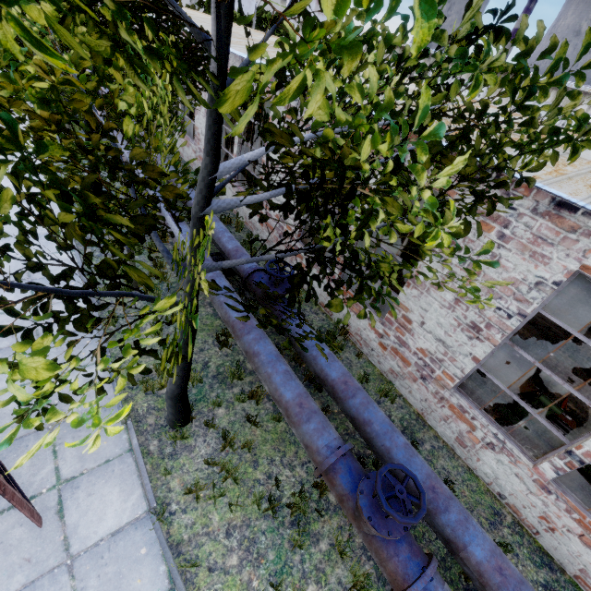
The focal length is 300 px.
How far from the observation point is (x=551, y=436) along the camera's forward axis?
19.6 ft

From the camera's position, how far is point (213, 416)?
568 cm

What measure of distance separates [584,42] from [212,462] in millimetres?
6306

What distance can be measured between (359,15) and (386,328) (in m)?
5.90

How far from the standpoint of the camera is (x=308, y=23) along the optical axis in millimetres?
1194

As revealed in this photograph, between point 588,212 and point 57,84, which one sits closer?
point 57,84

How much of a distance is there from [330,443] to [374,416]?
100 cm

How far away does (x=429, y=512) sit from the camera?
430cm

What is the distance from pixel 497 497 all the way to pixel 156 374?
715 centimetres

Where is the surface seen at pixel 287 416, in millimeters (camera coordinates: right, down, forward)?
(-130, 2016, 4906)

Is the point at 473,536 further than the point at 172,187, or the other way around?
the point at 473,536

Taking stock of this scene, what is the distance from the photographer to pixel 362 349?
7.91 m

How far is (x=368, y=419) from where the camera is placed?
16.5 ft

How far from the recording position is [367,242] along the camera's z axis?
8.24 ft

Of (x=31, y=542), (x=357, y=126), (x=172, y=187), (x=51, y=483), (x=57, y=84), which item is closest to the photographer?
(x=357, y=126)

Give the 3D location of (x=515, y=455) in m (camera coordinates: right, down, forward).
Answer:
(4.02, 2.93, 5.40)

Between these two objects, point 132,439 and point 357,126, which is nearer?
point 357,126

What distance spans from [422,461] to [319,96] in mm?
5257

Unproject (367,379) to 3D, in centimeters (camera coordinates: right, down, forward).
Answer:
(174, 202, 707)

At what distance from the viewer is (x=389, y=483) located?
405 cm

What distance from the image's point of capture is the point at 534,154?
249 centimetres

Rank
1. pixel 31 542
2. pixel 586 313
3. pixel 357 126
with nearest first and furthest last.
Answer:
pixel 357 126 → pixel 31 542 → pixel 586 313

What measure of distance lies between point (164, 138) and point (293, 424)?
4.49 m
